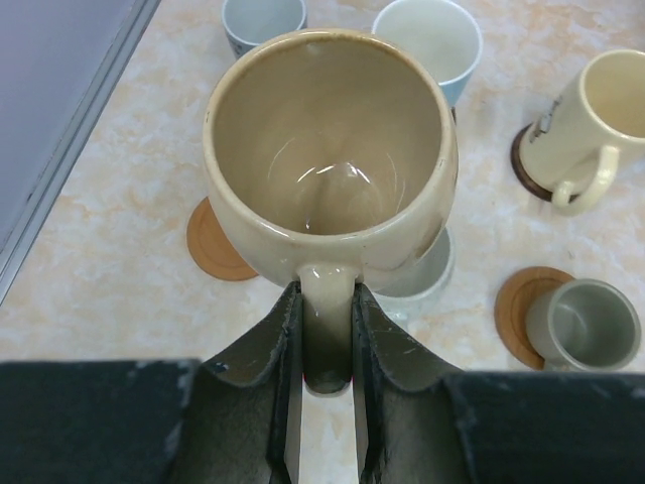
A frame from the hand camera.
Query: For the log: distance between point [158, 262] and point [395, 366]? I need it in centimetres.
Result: 31.8 cm
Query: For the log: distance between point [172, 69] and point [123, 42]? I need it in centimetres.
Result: 7.3 cm
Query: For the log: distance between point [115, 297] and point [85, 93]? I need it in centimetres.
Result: 22.8 cm
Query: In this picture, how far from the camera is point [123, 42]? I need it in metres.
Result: 0.425 m
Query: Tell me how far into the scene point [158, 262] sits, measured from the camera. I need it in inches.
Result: 13.8 in
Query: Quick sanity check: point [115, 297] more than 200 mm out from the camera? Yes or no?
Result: Yes
